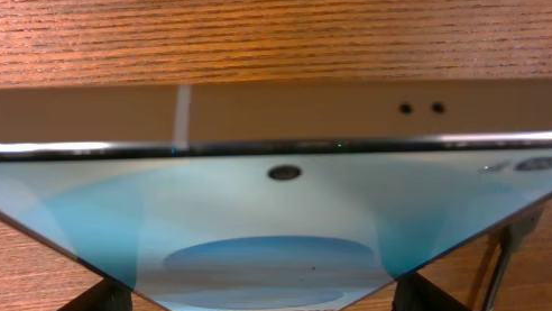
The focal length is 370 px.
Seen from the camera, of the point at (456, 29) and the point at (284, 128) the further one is the point at (456, 29).
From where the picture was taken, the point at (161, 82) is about 127 millimetres away.
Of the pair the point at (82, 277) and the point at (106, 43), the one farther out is the point at (82, 277).
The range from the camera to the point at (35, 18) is 115 millimetres.
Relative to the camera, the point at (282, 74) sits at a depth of 132 millimetres.
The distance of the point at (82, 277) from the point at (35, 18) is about 103 millimetres.
